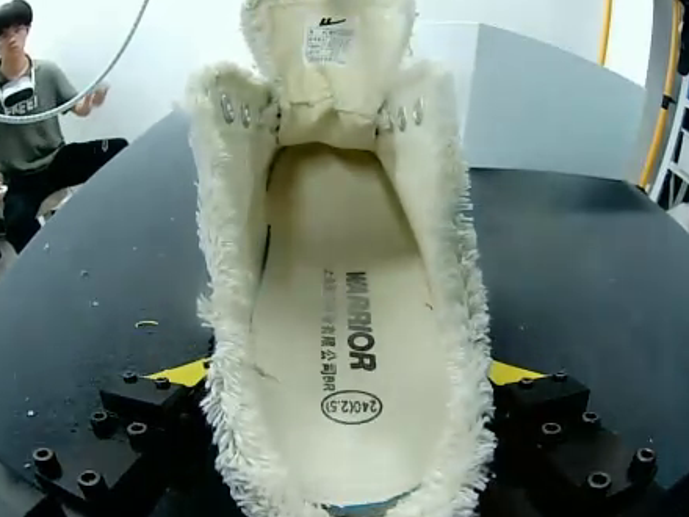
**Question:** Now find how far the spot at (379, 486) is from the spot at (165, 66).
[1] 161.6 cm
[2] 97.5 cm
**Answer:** 1

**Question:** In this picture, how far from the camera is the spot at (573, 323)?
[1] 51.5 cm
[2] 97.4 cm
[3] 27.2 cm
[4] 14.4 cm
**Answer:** 4

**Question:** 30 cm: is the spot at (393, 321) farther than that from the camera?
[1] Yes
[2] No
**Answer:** 2

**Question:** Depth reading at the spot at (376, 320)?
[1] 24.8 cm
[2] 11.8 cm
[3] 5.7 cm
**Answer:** 2

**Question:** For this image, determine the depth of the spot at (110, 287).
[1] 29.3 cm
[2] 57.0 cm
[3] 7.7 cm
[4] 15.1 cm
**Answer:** 4

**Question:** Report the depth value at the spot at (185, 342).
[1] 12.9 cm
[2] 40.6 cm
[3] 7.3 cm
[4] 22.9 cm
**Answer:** 1

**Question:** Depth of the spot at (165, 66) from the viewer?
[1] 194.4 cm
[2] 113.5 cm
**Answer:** 2

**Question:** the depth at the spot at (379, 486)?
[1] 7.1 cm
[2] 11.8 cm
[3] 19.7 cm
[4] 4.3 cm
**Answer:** 1

